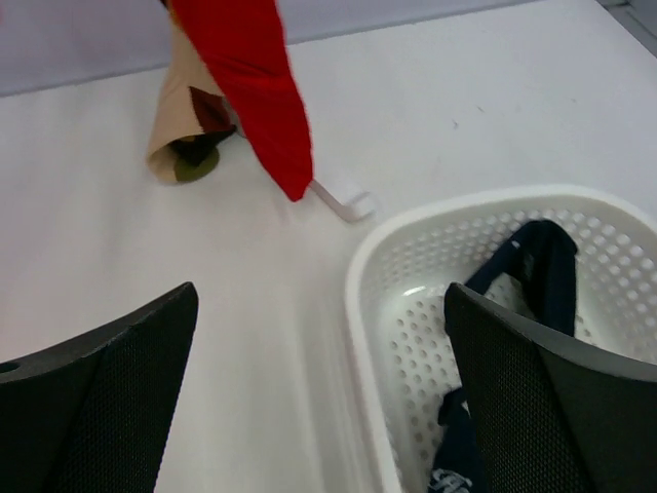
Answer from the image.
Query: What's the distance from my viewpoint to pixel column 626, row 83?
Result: Looks like 0.486 m.
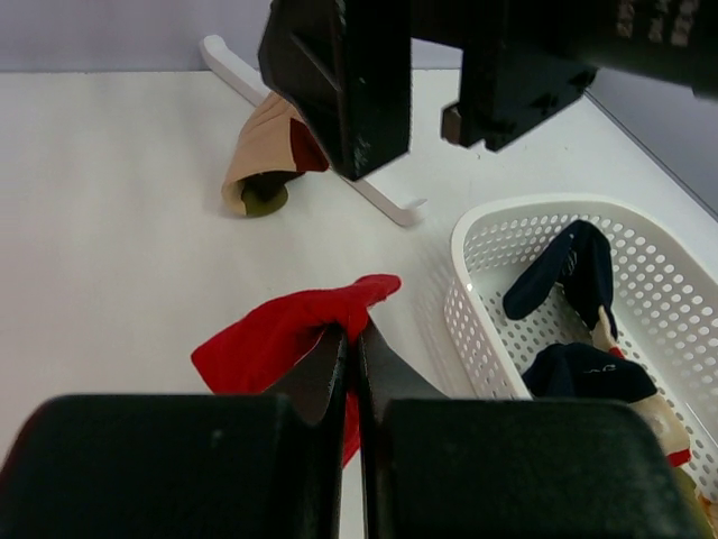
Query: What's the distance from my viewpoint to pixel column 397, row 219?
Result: Looks like 0.450 m.
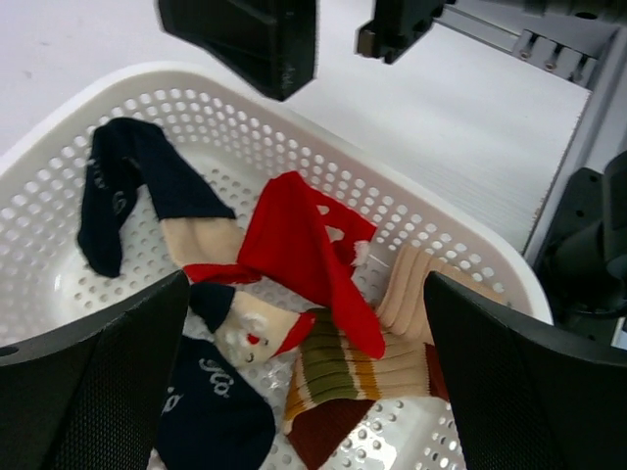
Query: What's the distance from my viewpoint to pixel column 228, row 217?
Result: Looks like 0.310 m.
